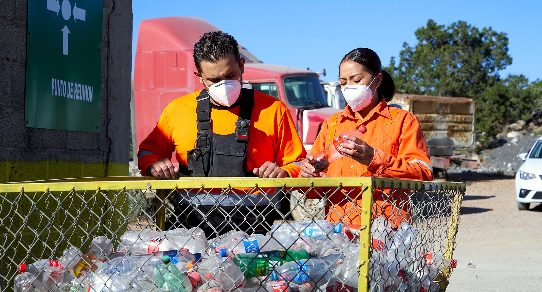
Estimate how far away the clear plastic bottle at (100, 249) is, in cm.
244.9
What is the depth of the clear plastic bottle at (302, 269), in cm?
187.3
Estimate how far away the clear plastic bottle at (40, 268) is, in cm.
217.6
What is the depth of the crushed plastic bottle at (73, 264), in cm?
220.5
